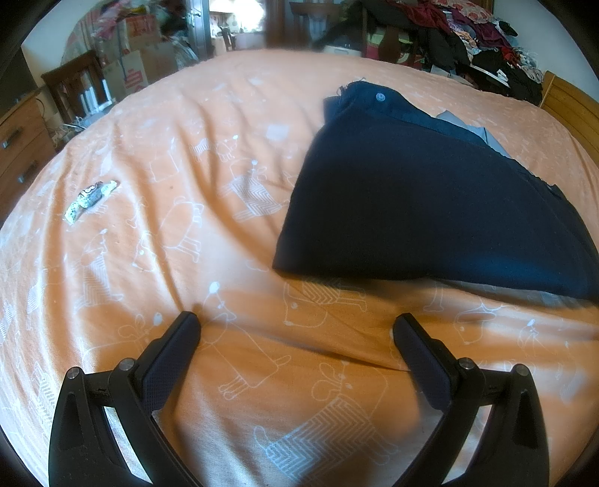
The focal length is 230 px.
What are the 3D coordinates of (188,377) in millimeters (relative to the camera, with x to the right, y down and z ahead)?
(-48, 56, 83)

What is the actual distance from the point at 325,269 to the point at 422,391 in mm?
77

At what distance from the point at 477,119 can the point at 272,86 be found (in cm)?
51.9

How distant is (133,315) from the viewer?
3.80 inches

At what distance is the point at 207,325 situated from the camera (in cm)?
10.1

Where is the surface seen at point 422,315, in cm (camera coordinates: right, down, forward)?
(6.4, 3.3, 10.4)

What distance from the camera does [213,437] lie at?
67 millimetres

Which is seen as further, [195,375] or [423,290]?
[423,290]

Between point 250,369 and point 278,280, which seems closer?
point 250,369

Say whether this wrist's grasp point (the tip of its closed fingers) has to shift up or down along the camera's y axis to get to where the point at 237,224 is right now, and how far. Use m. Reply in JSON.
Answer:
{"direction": "up", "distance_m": 0.051}

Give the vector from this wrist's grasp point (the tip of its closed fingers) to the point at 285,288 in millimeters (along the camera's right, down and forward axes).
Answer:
(-6, -16, -17)

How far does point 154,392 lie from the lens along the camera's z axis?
5.6 centimetres

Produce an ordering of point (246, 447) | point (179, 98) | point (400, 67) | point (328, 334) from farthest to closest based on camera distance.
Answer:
1. point (400, 67)
2. point (179, 98)
3. point (328, 334)
4. point (246, 447)

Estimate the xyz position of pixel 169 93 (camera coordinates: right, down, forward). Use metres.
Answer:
(-0.280, -0.338, 0.357)

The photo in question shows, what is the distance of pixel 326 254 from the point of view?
0.380ft

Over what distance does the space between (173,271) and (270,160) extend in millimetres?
130

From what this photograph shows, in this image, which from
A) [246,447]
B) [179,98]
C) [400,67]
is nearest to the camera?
[246,447]

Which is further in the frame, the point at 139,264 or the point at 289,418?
the point at 139,264

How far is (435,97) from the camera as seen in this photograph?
443 mm

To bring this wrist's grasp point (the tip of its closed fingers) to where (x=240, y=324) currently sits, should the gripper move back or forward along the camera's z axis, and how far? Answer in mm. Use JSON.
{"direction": "back", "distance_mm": 28}

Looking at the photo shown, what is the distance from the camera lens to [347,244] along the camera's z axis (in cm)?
11.7

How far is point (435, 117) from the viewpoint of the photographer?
339 millimetres

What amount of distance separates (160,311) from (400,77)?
0.84 metres

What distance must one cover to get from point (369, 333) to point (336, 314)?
0.061 ft

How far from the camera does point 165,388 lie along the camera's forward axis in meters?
0.06

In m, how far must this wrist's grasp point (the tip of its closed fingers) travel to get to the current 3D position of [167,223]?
0.10

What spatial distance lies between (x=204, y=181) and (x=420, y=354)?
18.2 cm
